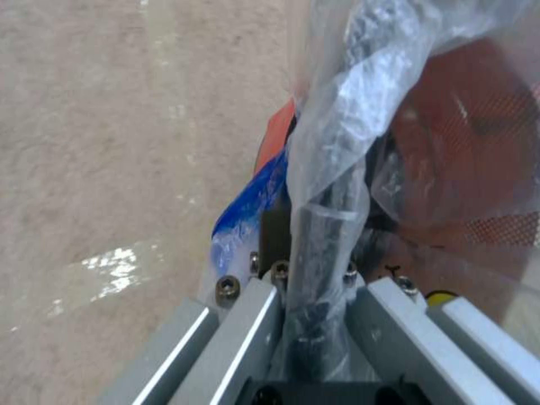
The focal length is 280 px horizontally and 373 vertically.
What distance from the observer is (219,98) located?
40.8cm

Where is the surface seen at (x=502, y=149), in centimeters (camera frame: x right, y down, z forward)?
(13.2, -2.1, 15.6)

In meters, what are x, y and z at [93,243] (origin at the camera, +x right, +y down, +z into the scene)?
(-0.231, 0.043, 0.352)

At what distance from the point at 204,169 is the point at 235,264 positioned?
0.876ft

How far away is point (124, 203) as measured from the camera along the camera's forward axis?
1.196 ft

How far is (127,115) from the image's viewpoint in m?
0.370

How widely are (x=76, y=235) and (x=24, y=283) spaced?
6.9cm

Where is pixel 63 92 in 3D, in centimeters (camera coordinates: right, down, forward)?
(-26.8, -10.3, 34.8)

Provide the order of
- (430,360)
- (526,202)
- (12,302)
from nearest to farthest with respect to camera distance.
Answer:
(430,360), (526,202), (12,302)

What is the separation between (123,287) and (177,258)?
2.89 inches

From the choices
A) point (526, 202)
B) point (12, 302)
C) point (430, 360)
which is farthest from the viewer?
point (12, 302)

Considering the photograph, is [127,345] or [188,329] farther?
[127,345]

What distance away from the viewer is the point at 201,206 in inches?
15.49

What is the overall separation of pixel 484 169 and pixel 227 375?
179 millimetres

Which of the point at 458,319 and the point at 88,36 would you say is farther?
the point at 88,36

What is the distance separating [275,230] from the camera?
127mm

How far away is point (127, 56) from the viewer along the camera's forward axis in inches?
14.69

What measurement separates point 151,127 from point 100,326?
0.207 m

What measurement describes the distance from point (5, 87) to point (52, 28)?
0.256 feet

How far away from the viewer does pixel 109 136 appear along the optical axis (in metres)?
0.363

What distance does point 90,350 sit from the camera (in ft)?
1.134

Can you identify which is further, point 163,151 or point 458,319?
point 163,151

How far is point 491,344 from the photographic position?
0.227 ft
